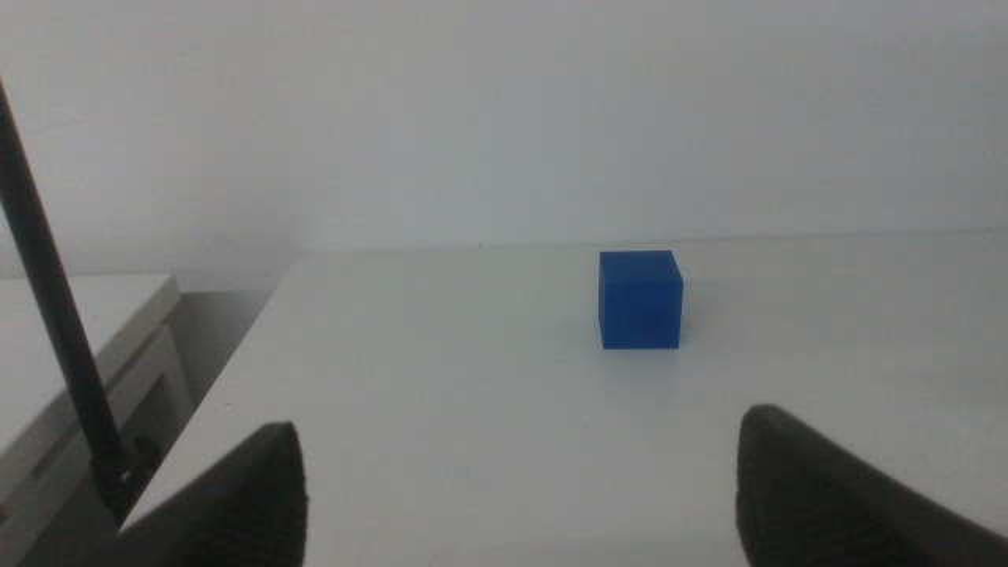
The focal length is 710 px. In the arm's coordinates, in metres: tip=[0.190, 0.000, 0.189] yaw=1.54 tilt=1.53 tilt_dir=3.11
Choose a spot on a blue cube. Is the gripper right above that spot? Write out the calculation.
Blue cube: pixel (641, 298)
Going straight down, the gripper lands: below the image
Error right in the image ≈ 0.082 m
Error up in the image ≈ 0.322 m
Image right, in the arm's axes = (cos(yaw), sin(yaw)) = (cos(1.54), sin(1.54)) = (0.031, 1.000)
Image up, in the arm's axes = (-sin(yaw), cos(yaw)) = (-1.000, 0.031)
Move = error right × image right + error up × image up = 0.082 × (0.031, 1.000) + 0.322 × (-1.000, 0.031) = (-0.319, 0.092) m
New position = tip + move = (0.190, 0.000) + (-0.319, 0.092) = (-0.129, 0.092) m
Length of the move = √((-0.319)² + 0.092²) = 0.332 m
Lined up (within 0.02 m)? 0.332 ≥ 0.02, so no
